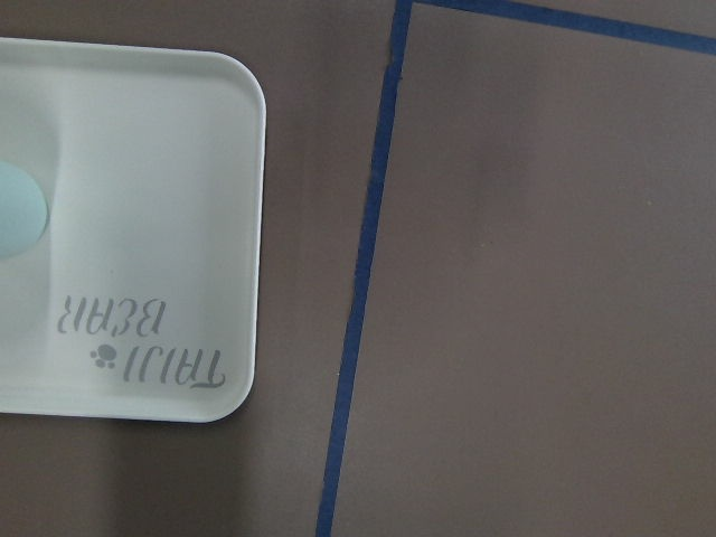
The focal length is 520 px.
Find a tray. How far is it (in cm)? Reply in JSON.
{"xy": [145, 169], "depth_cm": 31.9}
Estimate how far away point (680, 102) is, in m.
0.33
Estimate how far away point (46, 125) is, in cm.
31.4
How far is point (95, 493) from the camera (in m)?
0.34
